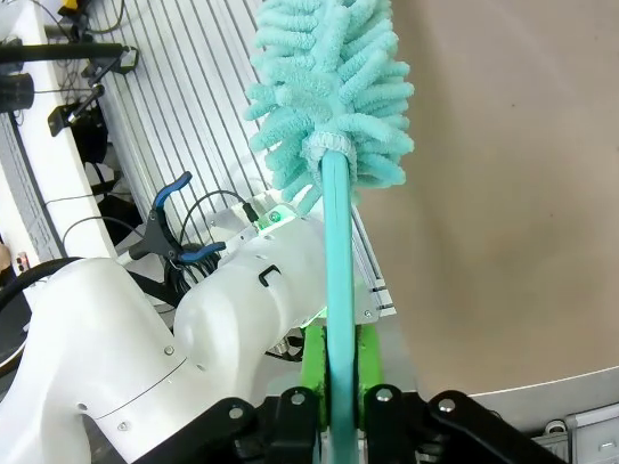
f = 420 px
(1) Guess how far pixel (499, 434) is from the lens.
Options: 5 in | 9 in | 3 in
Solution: 3 in
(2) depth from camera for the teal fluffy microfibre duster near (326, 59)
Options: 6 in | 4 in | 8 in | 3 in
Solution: 6 in
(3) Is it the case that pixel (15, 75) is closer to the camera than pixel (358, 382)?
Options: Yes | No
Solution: No
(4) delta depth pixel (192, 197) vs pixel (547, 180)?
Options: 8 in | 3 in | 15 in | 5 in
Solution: 15 in
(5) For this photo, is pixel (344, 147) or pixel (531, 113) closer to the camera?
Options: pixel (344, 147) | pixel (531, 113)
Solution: pixel (344, 147)
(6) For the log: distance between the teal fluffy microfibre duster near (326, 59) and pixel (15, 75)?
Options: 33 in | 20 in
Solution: 33 in
